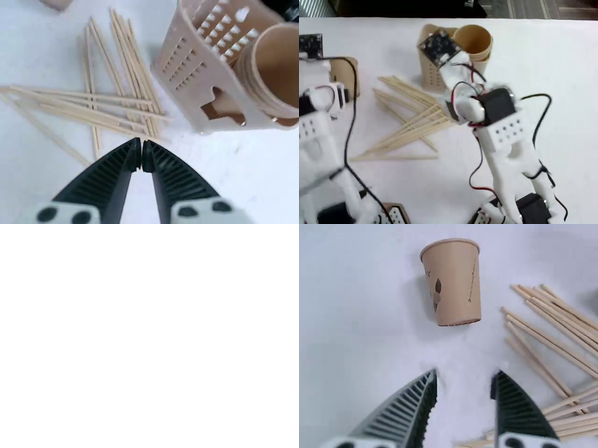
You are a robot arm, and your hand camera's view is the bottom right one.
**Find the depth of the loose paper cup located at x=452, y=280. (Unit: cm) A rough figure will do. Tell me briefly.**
It's about 22 cm away.

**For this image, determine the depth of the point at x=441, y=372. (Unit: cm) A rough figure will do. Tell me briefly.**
About 26 cm.

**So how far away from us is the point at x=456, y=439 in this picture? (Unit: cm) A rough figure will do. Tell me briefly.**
25 cm or so.

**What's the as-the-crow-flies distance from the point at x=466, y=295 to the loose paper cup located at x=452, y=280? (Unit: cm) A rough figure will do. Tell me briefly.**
That's roughly 2 cm.

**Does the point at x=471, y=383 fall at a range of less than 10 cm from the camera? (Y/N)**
N

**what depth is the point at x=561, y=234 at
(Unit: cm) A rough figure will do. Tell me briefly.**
Its depth is about 28 cm.

